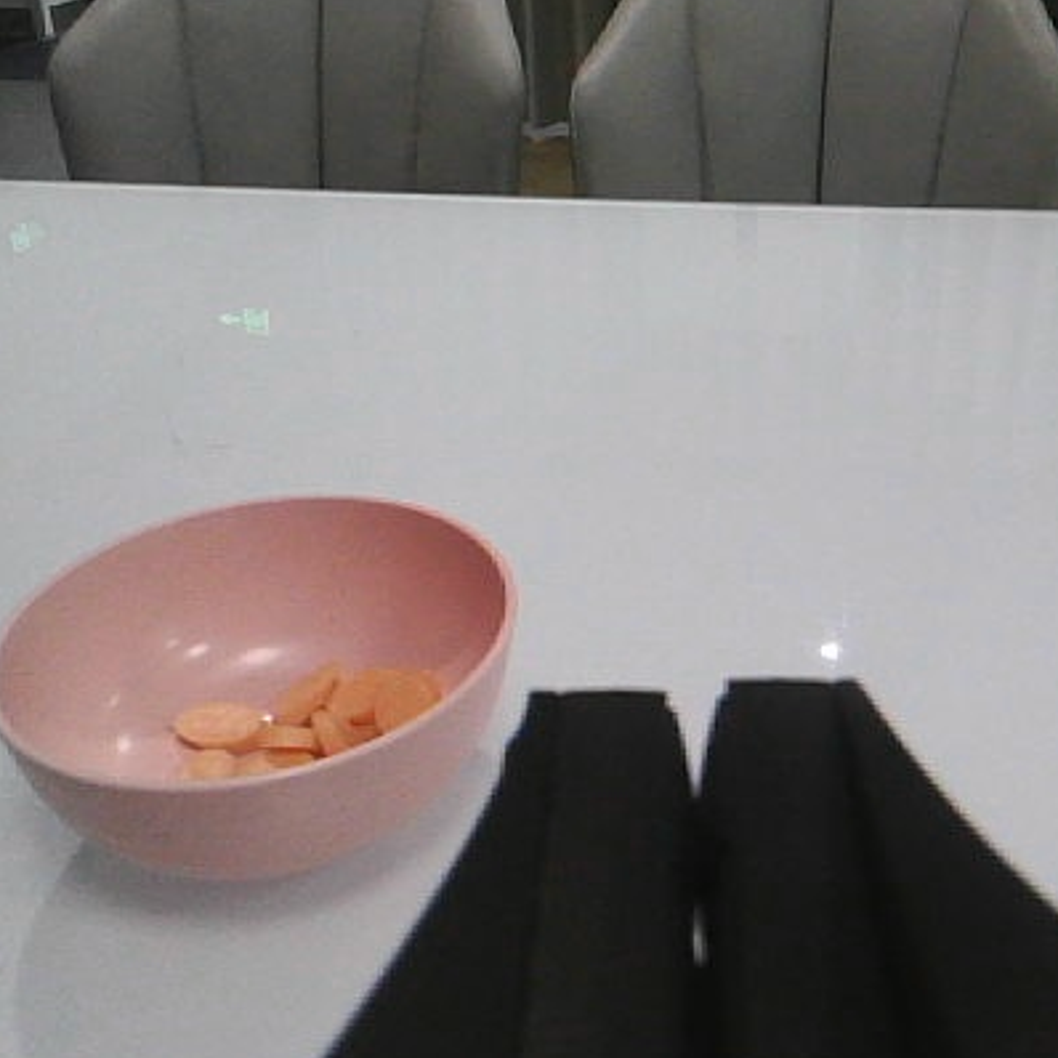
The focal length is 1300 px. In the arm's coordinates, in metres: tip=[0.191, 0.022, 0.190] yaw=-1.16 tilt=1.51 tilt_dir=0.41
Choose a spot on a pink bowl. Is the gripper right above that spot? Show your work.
Pink bowl: at (213, 604)
Going straight down, the gripper lands at: (699, 785)
Error right in the image ~ -0.150 m
Error up in the image ~ 0.250 m
Image right, in the arm's axes = (cos(yaw), sin(yaw)) = (cos(-1.16), sin(-1.16)) = (0.399, -0.917)
Image up, in the arm's axes = (-sin(yaw), cos(yaw)) = (0.917, 0.399)
Move = error right * image right + error up * image up = -0.150 * (0.399, -0.917) + 0.250 * (0.917, 0.399) = (0.169, 0.237) m
Target = tip + move = (0.191, 0.022) + (0.169, 0.237) = (0.360, 0.259) m
Distance to move = sqrt(0.169**2 + 0.237**2) = 0.291 m
Lined up (within 0.02 m)? 0.291 >= 0.02, so no
